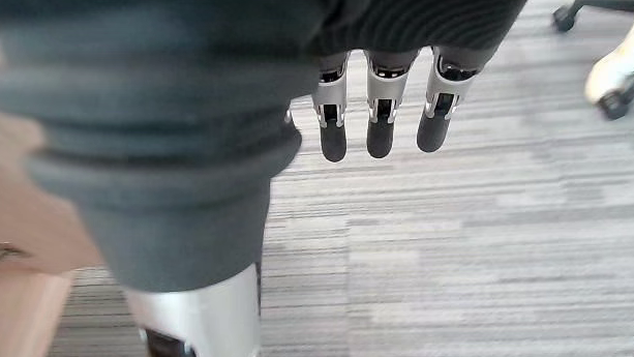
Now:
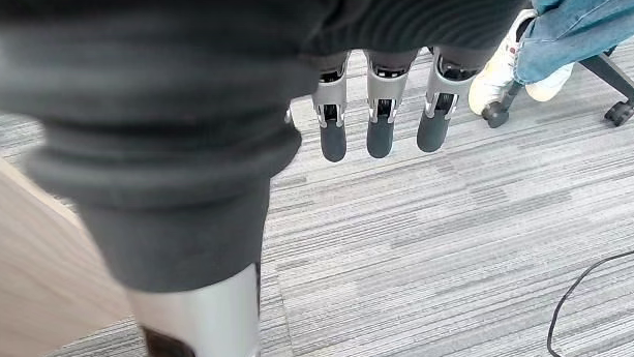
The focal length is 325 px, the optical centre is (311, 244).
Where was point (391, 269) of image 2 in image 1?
[458, 247]
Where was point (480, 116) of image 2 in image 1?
[595, 105]
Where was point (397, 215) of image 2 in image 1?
[476, 195]
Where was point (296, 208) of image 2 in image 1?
[375, 170]
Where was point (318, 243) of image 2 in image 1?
[390, 207]
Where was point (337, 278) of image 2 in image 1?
[402, 244]
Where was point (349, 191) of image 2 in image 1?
[431, 162]
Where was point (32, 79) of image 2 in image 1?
on the gripper
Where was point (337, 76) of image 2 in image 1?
on the gripper
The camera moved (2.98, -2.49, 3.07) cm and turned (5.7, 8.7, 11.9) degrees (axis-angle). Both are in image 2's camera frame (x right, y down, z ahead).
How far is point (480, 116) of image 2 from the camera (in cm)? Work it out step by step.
In image 1: (595, 105)
Lens distortion: small
Corrected for the turn = (595, 105) rotated by (-5.7, -8.7, -11.9) degrees = (483, 111)
Parallax in y = 111 − 116 = -5 px, too small to triangulate
Depth ≈ 76.3 cm
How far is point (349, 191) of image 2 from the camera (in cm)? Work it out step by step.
In image 1: (431, 162)
Lens distortion: small
Corrected for the turn = (431, 162) rotated by (-5.7, -8.7, -11.9) degrees = (361, 181)
Parallax in x = 361 − 349 = 12 px
Pixels from centre = 361 − 311 = 50 px
Depth = (focal length × move right − pixels from centre × move ahead) ÷ parallax = (325 × 2.98 − 50 × 3.07) ÷ 12 = (968.5 − 153.5) ÷ 12 = 815 ÷ 12 = 67.9 cm
